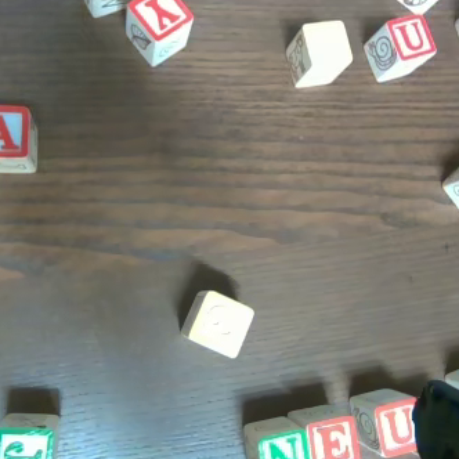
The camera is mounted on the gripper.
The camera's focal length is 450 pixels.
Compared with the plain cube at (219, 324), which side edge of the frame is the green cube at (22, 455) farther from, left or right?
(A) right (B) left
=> (A)
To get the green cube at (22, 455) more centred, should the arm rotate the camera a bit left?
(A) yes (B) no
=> (A)
